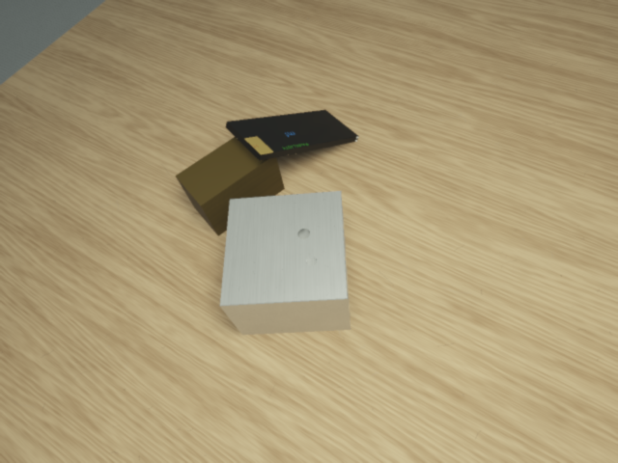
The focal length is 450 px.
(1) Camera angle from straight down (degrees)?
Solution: 31
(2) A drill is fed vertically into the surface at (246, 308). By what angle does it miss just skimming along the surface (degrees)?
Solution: 2
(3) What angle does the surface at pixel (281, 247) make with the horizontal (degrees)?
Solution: 0
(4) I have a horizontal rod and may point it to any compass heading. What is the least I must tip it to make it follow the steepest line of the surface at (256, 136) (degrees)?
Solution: 30
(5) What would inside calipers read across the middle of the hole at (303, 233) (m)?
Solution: 0.01
